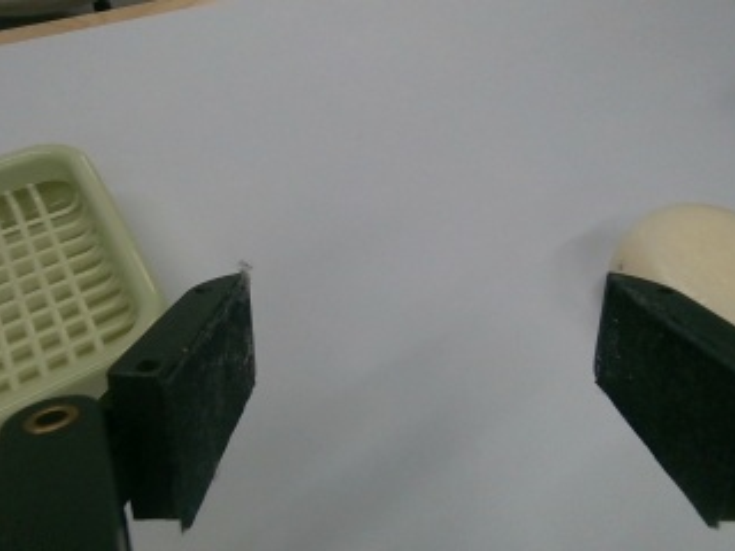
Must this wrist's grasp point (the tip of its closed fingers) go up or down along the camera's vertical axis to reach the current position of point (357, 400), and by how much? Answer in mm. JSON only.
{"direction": "down", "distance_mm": 37}

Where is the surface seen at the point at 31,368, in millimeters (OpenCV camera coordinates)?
(-110, 30, 162)

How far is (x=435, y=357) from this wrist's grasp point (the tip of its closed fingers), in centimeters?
8.0

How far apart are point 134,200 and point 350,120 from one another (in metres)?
0.124

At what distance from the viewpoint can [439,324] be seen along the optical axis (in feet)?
0.650

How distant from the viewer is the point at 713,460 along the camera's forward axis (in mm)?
70

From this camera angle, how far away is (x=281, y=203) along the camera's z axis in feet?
0.783

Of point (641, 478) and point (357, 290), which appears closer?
point (641, 478)

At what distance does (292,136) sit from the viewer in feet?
0.893

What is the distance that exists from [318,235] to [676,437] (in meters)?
0.171

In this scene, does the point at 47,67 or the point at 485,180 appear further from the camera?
the point at 47,67

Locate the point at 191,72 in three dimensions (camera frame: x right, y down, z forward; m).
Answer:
(-0.110, -0.127, 0.311)

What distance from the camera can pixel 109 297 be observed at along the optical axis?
0.604 feet

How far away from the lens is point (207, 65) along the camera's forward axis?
1.040ft

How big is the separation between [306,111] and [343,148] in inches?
1.58

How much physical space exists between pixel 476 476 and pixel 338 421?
4.9 cm

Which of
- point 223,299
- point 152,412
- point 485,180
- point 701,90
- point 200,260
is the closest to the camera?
point 152,412

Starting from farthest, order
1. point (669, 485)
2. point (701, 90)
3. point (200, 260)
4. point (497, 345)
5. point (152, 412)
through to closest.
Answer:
1. point (701, 90)
2. point (200, 260)
3. point (497, 345)
4. point (669, 485)
5. point (152, 412)

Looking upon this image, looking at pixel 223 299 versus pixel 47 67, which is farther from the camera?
pixel 47 67

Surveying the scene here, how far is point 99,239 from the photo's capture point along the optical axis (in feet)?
0.634

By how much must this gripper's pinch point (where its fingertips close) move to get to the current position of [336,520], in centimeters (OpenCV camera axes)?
(-2.0, 6.7, 3.7)

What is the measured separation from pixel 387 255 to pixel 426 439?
0.083m

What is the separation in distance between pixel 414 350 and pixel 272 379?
0.054 m

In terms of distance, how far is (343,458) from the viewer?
0.163 meters

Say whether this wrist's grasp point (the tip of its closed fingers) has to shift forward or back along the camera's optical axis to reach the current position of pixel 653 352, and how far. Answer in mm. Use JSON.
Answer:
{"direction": "back", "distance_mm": 31}

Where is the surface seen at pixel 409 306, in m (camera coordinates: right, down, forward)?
(0.017, 0.013, 0.203)

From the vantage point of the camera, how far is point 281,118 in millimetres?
283
